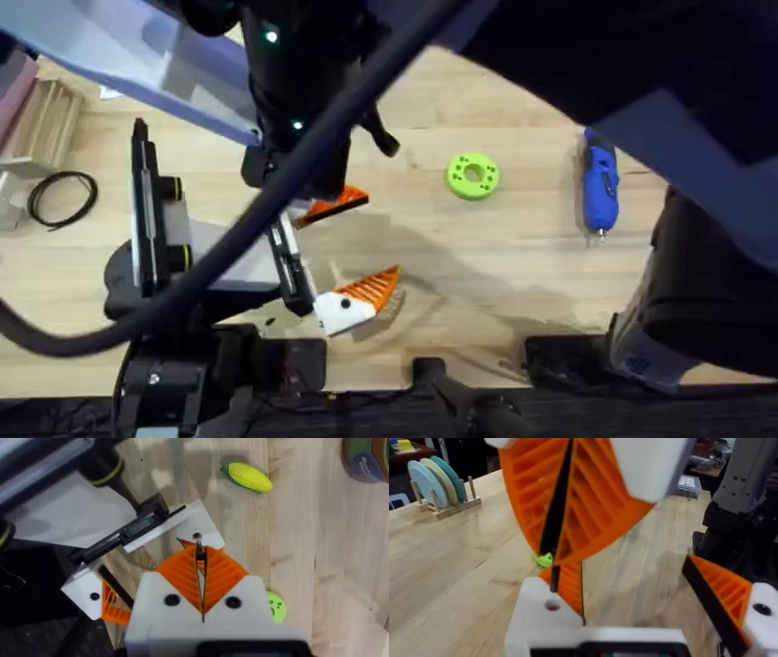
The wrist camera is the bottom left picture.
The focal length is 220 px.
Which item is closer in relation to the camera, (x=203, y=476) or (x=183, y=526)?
(x=183, y=526)

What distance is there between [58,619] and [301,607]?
1.573 meters

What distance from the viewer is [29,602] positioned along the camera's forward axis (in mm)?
1415

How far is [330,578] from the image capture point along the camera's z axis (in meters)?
0.465

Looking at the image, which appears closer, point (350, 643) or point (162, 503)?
point (162, 503)

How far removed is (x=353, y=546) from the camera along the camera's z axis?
44.2 centimetres

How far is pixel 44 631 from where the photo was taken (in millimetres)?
1509

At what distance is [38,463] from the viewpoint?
0.268ft

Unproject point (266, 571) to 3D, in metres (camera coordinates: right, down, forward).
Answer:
(0.141, 0.055, 0.449)

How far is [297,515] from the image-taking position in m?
0.412

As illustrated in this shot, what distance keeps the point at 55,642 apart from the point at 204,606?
1.852 m

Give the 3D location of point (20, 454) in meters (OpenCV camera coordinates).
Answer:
(-0.064, -0.032, 0.080)

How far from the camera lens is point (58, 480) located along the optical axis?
3.49 inches

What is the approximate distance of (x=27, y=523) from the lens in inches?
4.92

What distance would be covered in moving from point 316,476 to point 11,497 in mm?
426

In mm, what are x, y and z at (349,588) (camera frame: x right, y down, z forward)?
(328, 96, 477)

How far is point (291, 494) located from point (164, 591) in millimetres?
338

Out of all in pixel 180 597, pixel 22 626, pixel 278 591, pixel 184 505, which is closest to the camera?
pixel 180 597

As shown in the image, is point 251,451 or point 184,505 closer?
point 184,505

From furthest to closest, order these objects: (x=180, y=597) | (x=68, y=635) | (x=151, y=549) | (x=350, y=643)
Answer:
(x=350, y=643) > (x=151, y=549) > (x=68, y=635) > (x=180, y=597)

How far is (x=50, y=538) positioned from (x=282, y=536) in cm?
37.9

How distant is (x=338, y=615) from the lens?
1.642 feet
